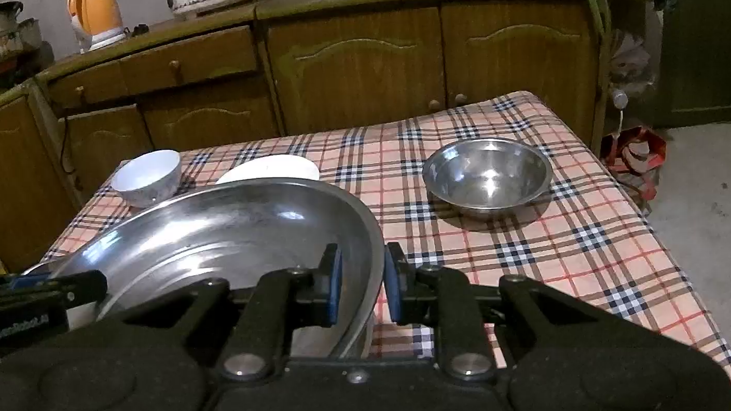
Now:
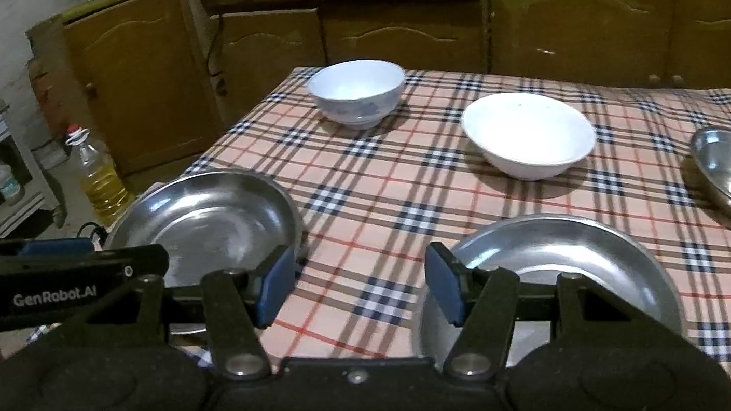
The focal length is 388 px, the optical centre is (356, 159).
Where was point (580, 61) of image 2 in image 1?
[360, 106]
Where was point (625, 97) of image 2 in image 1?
[391, 131]
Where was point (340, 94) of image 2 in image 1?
[139, 183]
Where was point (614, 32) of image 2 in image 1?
[386, 72]
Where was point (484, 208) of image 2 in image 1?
hidden
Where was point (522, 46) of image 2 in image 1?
[306, 105]
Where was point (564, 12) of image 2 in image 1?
[336, 66]
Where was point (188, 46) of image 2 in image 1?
[44, 149]
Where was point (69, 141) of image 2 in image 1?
out of view
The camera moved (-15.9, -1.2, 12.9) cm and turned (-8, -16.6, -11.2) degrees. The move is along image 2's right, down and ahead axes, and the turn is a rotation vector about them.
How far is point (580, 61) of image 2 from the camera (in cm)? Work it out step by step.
Same point in image 1: (360, 106)
Lens distortion: too large to triangulate
Estimated depth ≈ 65.1 cm
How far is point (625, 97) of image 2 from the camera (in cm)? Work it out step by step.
Same point in image 1: (391, 131)
Lens distortion: too large to triangulate
Estimated depth ≈ 50.7 cm
